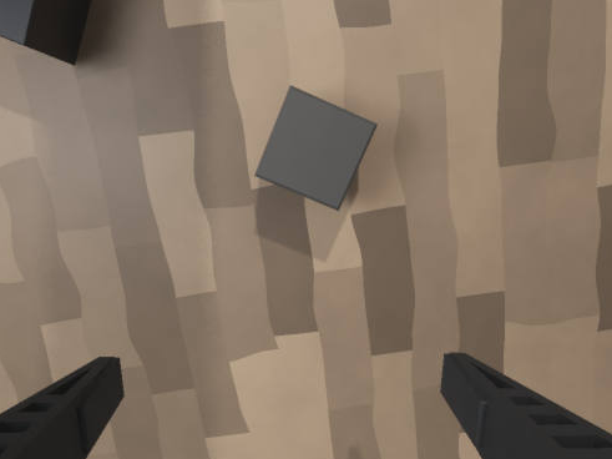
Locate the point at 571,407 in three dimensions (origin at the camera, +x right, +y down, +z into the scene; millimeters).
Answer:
(176, 118, 269)

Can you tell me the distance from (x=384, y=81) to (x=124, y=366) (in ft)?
0.76

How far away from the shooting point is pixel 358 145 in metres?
0.18

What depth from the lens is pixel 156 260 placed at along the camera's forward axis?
23.3 cm

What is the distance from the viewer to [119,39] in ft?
0.68

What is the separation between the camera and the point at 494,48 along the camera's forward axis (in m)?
0.22

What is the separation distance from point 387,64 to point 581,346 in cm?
21.5

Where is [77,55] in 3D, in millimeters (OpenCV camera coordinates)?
(-123, -93, 208)

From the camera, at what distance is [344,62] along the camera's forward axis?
0.22m

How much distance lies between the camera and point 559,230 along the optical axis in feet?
0.80

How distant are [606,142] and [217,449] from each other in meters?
0.30

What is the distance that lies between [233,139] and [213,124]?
0.01 meters

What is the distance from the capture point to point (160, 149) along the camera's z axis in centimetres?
22.0

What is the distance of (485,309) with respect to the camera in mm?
252
